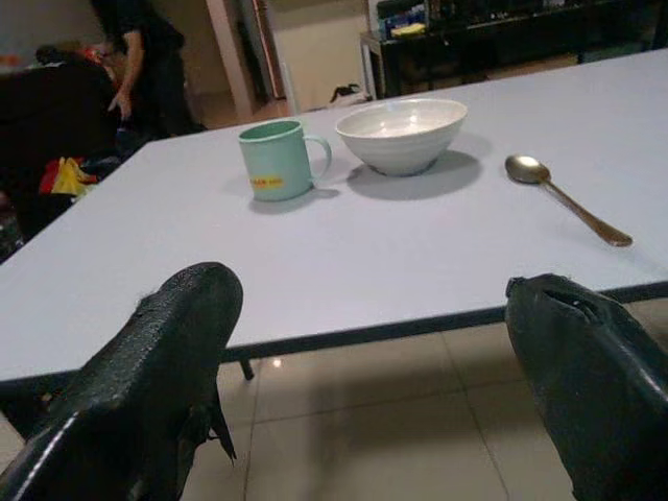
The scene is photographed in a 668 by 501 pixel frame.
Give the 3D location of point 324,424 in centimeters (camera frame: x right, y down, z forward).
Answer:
(-2.8, 37.2, 91.9)

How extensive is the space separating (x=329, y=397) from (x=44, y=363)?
73.8 centimetres

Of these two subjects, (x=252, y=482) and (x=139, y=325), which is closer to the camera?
(x=139, y=325)

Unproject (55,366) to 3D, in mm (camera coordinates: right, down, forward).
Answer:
(-199, 80, 298)

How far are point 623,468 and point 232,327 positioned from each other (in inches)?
3.03

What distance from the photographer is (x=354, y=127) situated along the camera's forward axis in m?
0.525

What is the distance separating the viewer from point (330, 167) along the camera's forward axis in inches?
21.00

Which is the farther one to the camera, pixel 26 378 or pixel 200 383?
pixel 26 378

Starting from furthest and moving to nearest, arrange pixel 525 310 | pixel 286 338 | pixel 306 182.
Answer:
1. pixel 306 182
2. pixel 286 338
3. pixel 525 310

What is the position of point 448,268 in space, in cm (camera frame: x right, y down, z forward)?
(8.4, 1.2, 31.9)

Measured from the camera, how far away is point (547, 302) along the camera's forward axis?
0.270ft

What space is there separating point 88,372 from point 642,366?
8.0 centimetres

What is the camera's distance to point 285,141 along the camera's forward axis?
1.474ft

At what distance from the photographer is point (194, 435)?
0.242 feet

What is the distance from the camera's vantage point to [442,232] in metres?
0.366

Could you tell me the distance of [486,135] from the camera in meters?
0.542

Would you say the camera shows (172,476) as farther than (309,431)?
No

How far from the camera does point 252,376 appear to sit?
1050 mm

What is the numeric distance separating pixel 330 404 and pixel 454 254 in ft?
2.348

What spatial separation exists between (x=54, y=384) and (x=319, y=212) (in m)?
0.267

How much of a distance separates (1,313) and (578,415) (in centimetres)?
45.4

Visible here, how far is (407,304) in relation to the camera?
29.2 cm

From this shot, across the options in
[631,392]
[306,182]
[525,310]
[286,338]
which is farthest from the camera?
[306,182]
